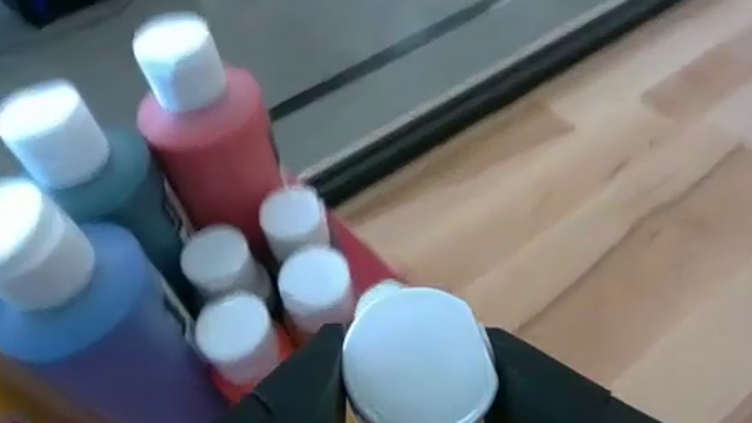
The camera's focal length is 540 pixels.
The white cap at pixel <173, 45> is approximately 0.026 m in width.
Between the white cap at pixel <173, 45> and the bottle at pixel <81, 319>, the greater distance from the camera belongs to the white cap.
